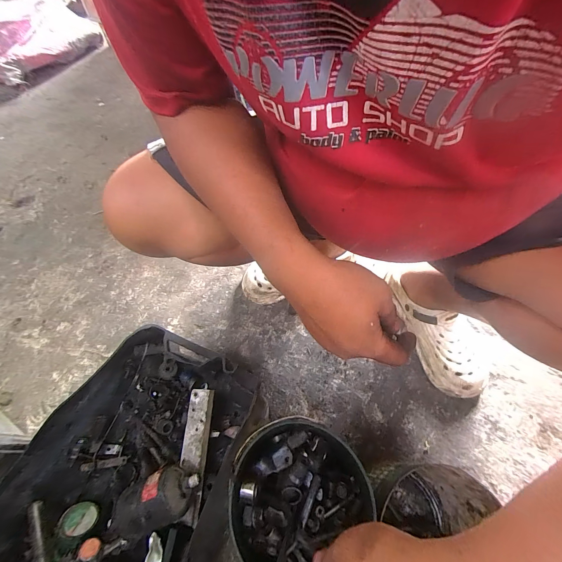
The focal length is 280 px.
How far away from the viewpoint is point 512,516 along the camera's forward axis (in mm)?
164

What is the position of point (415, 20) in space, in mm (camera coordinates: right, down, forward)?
(65, -126, 136)

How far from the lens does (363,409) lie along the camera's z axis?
22.24 inches

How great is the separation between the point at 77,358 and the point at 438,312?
77.4cm

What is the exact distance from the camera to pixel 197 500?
469 mm

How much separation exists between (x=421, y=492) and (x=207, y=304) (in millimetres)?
573

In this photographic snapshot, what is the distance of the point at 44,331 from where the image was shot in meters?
0.649

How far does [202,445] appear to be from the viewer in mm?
501

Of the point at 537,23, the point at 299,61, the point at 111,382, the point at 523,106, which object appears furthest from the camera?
the point at 111,382

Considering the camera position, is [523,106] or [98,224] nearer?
[523,106]

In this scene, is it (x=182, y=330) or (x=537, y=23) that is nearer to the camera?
(x=537, y=23)

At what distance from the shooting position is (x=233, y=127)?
29.8cm

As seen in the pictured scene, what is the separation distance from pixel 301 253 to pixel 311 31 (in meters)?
0.154

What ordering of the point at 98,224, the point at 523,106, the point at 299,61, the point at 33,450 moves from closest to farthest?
1. the point at 523,106
2. the point at 299,61
3. the point at 33,450
4. the point at 98,224

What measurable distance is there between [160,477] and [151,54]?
548mm

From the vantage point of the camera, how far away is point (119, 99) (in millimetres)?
1365

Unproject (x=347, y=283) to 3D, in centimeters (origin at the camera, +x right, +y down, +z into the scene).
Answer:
(6.0, 0.2, 25.5)

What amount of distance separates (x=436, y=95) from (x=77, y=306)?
0.810m

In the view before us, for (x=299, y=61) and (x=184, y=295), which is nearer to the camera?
(x=299, y=61)

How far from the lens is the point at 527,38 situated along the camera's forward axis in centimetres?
12.7

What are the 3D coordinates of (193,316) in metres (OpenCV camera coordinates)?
(-0.212, 0.086, 0.683)

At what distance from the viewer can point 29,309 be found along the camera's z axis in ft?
2.187

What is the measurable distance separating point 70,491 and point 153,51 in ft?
2.161
